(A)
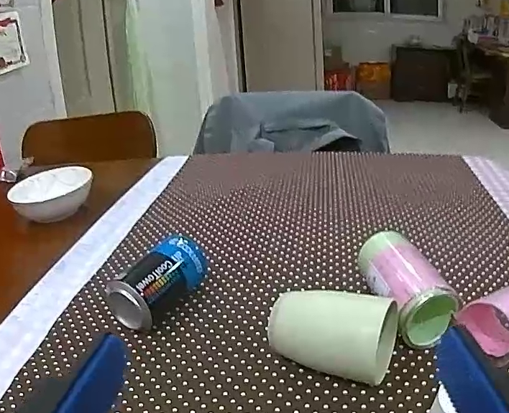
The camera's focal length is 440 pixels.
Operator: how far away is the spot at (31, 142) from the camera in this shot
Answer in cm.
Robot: 117.3 cm.
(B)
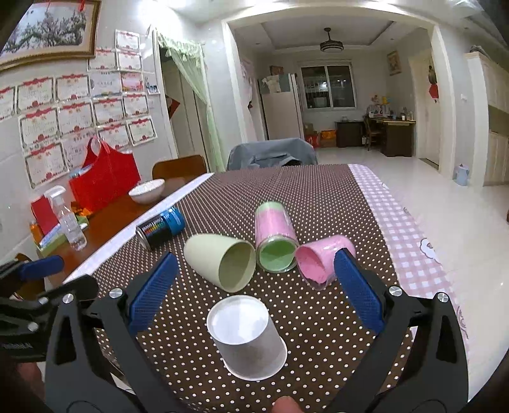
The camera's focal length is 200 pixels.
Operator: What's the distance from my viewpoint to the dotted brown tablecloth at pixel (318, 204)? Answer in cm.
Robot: 47.8 cm.
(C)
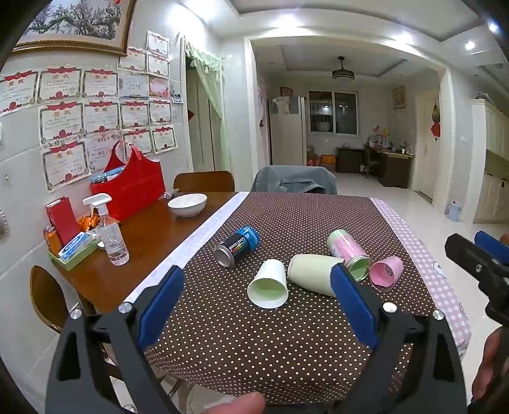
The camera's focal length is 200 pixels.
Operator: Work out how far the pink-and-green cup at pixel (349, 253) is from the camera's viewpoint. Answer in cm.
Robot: 37.9 cm.
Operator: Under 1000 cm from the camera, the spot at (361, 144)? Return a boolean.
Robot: True
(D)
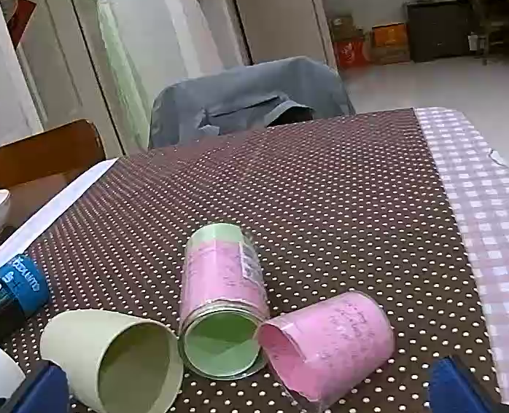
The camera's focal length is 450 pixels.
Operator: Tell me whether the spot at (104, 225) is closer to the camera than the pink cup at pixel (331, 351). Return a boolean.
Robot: False
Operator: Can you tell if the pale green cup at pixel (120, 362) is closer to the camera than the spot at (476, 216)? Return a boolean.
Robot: True
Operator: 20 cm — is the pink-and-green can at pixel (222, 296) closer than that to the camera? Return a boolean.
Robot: False
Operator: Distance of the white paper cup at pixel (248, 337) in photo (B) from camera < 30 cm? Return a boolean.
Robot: True
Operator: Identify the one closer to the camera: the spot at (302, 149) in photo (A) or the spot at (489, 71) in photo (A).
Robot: The spot at (302, 149) in photo (A).
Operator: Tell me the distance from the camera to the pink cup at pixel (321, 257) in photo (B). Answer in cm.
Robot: 22.4 cm.
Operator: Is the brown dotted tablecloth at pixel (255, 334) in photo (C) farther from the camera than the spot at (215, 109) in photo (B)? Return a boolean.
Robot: False
